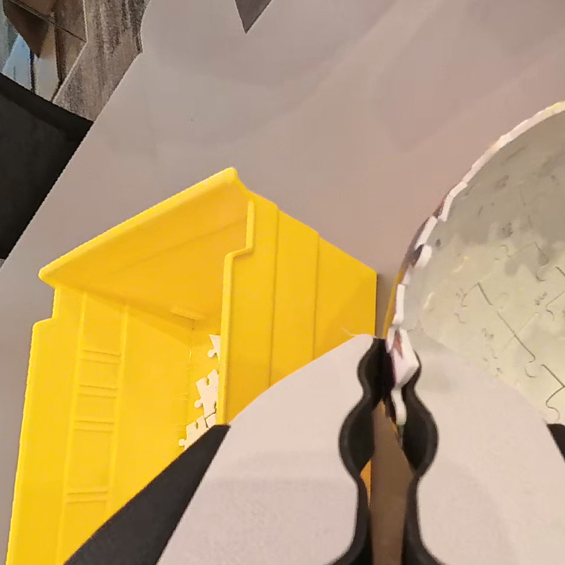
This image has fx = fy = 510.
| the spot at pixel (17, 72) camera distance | 4.06 metres. |
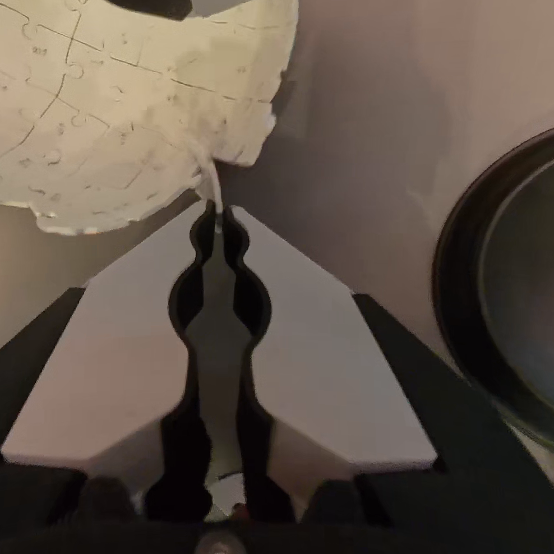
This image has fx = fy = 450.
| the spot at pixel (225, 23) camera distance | 0.14 metres. |
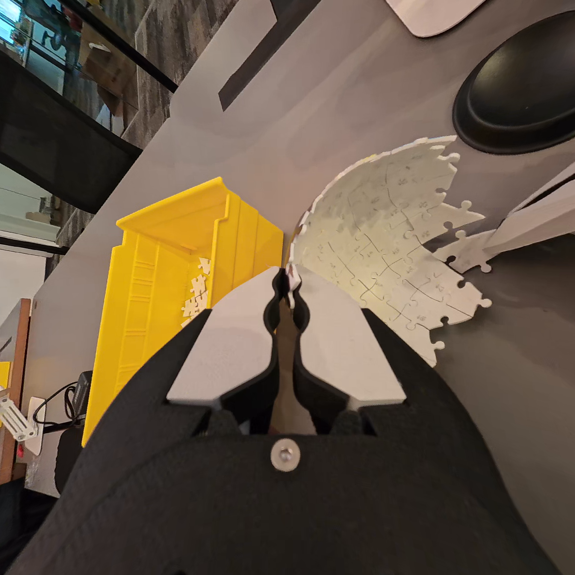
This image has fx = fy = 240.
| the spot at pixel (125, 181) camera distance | 0.62 metres. |
